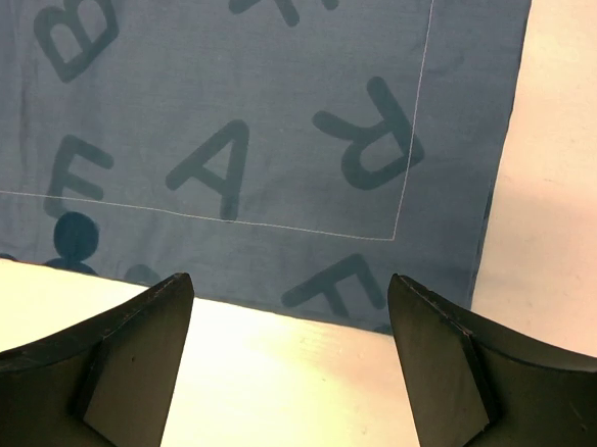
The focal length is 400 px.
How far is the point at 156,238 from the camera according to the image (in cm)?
25.6

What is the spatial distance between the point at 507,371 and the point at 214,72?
22.3cm

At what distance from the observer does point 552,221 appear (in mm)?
227

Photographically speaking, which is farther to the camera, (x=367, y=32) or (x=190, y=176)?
(x=190, y=176)

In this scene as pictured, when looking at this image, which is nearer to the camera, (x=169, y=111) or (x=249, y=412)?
(x=169, y=111)

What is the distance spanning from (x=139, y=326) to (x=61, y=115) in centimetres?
21.4

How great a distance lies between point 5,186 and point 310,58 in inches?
8.66

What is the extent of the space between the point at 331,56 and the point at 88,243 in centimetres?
19.5

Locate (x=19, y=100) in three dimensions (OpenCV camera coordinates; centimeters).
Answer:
(-18.2, -8.1, 25.6)

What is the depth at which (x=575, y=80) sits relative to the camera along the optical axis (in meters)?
0.217

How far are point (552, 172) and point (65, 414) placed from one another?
0.809ft

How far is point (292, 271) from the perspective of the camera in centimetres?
24.8

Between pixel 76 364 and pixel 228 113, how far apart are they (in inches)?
7.59

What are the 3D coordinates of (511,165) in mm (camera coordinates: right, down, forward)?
(119, -32, 226)

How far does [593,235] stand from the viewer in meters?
0.225

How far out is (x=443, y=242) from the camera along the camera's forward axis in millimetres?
235

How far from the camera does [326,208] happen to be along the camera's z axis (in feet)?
0.788

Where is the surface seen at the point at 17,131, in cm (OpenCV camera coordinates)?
(-18.6, -6.1, 25.9)

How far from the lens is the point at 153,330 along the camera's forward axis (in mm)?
108

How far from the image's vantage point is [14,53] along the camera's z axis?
0.827ft
